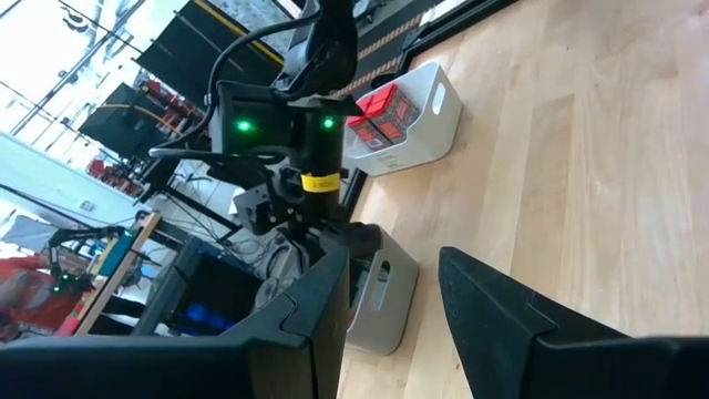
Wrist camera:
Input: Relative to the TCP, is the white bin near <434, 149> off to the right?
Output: Yes
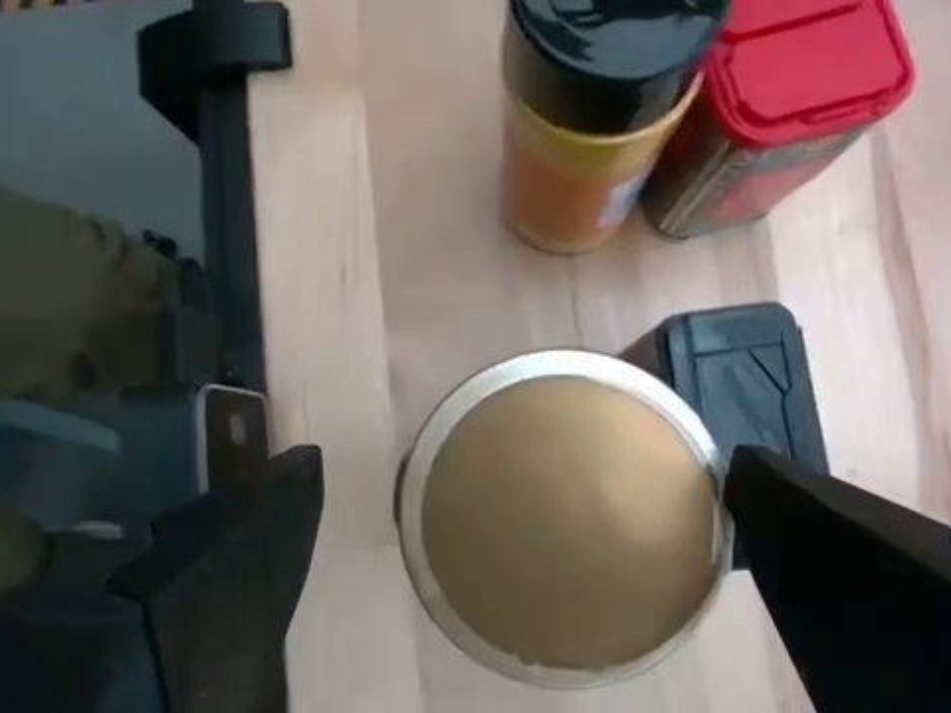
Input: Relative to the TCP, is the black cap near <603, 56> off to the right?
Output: Yes
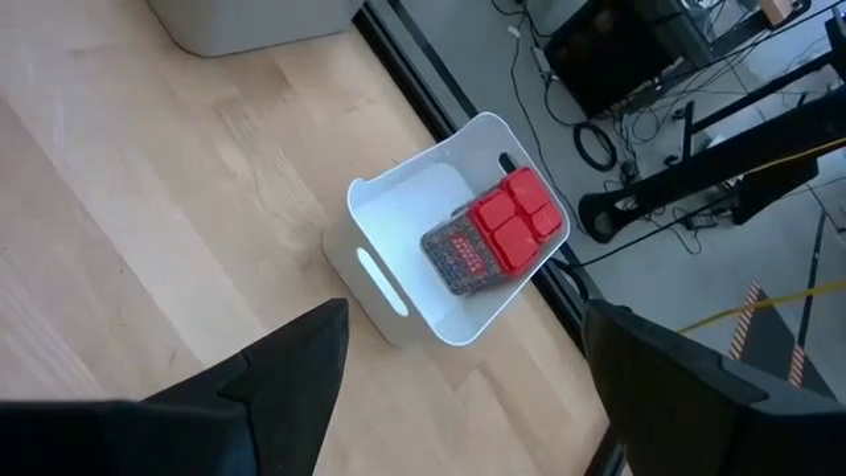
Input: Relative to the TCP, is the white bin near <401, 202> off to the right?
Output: No
